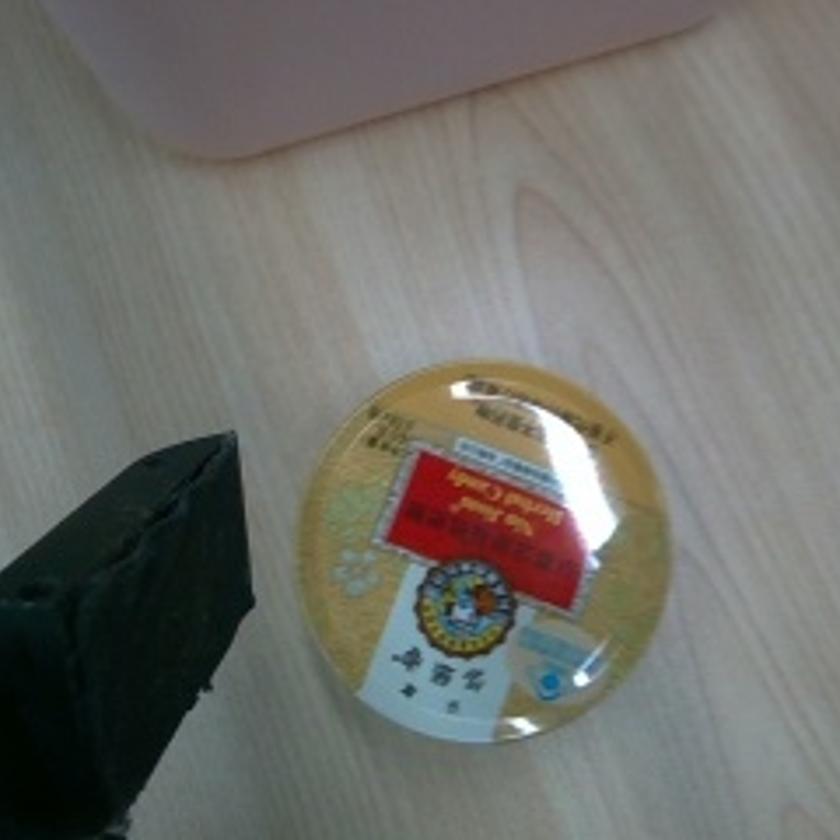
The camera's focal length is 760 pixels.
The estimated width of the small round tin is 3 inches.
